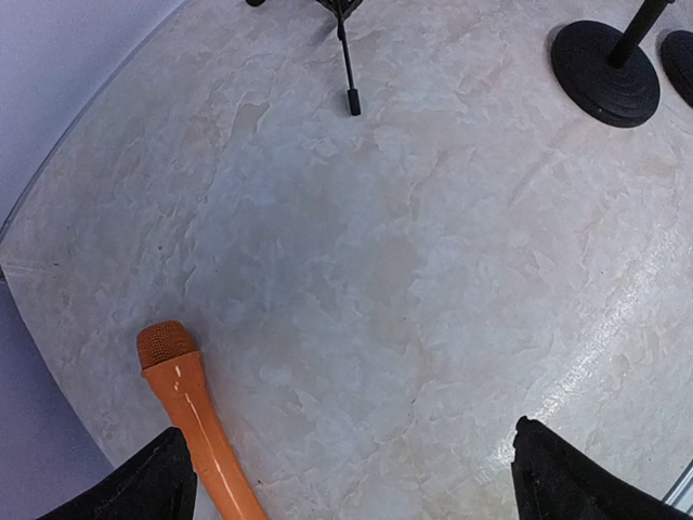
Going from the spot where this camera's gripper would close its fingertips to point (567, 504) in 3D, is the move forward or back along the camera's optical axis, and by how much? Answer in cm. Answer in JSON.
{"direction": "back", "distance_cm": 3.1}

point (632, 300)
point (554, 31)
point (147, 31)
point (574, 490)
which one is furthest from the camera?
point (147, 31)

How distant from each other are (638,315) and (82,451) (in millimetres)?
540

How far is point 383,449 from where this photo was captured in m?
0.257

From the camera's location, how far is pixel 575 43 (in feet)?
0.866

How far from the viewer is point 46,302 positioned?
318 mm

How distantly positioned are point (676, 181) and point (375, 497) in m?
0.371

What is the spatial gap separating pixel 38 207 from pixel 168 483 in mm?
420

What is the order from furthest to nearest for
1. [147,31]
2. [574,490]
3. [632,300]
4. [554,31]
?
[147,31], [554,31], [632,300], [574,490]

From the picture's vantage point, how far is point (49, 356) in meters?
0.310

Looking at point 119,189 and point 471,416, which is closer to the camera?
point 471,416

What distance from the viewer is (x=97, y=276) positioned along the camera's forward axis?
31.1 centimetres

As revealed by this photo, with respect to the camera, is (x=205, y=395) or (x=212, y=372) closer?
(x=205, y=395)

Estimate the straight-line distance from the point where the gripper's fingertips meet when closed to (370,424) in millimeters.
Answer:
181

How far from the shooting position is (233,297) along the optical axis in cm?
28.8

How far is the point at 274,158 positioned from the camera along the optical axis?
0.299 metres

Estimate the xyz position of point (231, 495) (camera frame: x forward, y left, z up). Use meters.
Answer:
(0.241, 0.087, -0.176)

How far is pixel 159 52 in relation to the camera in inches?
13.33

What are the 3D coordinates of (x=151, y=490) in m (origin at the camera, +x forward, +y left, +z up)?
(0.071, 0.047, -0.055)

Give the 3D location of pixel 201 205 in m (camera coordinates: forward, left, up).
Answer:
(0.303, 0.122, 0.046)

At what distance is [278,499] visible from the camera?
262 mm

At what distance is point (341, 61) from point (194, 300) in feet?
0.783

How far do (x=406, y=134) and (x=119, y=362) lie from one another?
316mm

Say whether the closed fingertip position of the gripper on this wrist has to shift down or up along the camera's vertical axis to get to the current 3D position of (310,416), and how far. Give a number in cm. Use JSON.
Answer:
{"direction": "down", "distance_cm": 6.5}

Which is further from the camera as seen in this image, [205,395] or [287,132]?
[287,132]

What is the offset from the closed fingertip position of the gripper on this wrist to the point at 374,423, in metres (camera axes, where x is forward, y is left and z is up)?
(0.167, -0.018, -0.067)

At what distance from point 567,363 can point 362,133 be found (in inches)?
9.38
